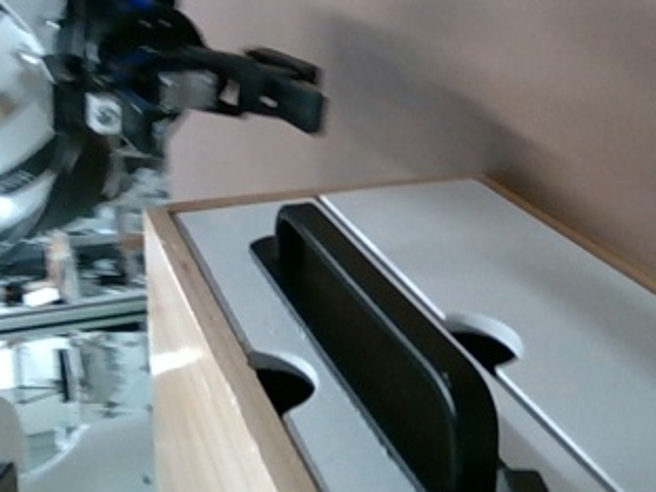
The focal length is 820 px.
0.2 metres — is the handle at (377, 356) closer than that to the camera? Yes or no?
no
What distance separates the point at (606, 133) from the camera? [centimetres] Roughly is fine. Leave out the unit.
39
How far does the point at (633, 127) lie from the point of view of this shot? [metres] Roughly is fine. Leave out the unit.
0.37
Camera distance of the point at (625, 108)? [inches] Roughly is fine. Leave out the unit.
15
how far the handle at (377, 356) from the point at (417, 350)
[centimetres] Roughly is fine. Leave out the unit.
4
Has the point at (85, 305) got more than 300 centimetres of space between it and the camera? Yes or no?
no
